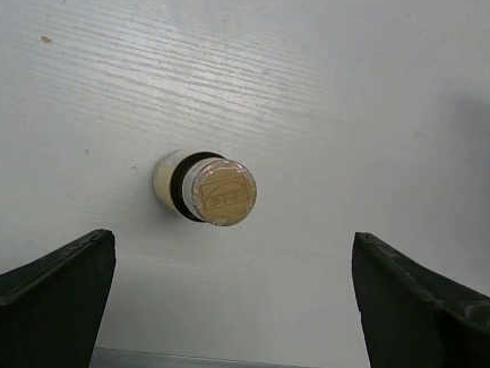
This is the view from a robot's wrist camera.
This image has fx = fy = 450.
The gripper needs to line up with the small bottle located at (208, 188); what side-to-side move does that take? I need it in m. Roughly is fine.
0.01 m left
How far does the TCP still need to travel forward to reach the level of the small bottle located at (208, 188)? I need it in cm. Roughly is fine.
About 3 cm
